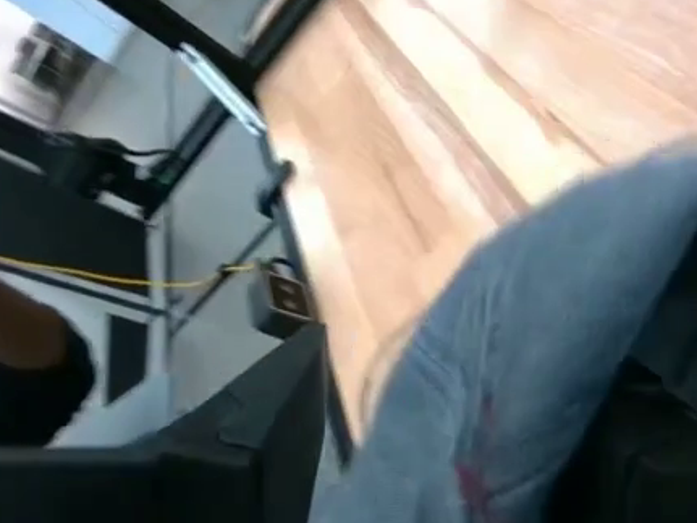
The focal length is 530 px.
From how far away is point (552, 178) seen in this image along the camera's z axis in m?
0.316

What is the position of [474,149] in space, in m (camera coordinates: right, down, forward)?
(0.091, -0.080, 0.372)

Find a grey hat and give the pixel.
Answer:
[561,316]

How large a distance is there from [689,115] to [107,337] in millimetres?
2655

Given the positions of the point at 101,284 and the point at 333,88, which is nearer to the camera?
the point at 333,88

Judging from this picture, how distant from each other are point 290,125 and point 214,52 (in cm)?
18.3

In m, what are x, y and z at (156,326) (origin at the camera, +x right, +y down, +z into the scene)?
(-1.028, 0.345, 2.779)

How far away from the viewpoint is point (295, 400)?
74 mm

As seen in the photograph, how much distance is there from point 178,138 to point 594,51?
2.119 ft

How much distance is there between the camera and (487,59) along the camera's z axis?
0.395 metres

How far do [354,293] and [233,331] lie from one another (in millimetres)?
1958

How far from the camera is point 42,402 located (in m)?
0.598

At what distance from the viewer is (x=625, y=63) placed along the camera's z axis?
0.999ft

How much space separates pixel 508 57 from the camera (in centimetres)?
37.8

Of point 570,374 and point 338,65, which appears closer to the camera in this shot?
point 570,374

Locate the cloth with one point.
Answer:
(448,397)

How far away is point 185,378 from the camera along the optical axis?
8.056 feet

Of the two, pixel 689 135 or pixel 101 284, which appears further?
pixel 101 284

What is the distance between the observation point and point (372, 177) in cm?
44.9
